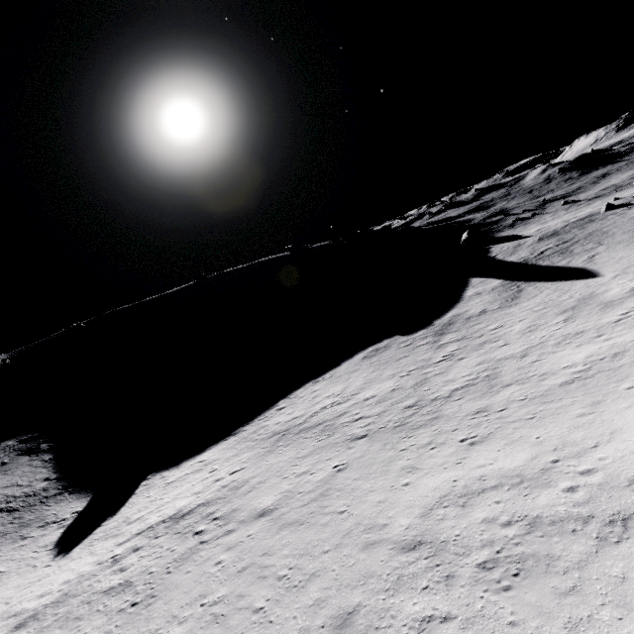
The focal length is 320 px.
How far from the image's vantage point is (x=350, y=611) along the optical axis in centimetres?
902

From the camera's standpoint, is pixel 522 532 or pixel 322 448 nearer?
pixel 522 532

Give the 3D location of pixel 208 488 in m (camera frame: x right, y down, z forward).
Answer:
(-7.51, 11.89, 21.94)

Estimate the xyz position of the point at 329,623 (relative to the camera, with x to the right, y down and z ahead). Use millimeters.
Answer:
(349, 8652, 8945)

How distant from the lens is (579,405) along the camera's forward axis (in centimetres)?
1352

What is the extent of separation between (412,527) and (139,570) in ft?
46.2

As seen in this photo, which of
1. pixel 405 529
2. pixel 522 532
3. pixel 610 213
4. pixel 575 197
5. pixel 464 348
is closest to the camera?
pixel 522 532

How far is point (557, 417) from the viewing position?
13.3 meters

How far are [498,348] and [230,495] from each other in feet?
69.2

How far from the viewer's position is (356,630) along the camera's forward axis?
8461 millimetres

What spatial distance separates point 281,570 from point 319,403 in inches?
662

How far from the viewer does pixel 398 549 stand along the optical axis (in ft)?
33.9

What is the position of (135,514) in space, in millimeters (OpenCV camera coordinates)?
(-13485, 14661, 23516)

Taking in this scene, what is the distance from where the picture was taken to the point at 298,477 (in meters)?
17.5

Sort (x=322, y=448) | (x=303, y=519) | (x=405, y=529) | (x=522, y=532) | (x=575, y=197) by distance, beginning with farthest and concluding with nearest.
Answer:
1. (x=575, y=197)
2. (x=322, y=448)
3. (x=303, y=519)
4. (x=405, y=529)
5. (x=522, y=532)

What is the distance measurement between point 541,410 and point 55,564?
1190 inches

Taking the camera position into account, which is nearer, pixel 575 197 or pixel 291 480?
pixel 291 480

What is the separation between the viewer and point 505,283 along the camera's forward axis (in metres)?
39.3

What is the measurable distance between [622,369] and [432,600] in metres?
13.7

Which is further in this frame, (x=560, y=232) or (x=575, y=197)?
(x=575, y=197)

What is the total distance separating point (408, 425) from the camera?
1786 cm

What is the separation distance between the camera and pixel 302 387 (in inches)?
1371

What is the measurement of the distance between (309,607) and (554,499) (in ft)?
26.7
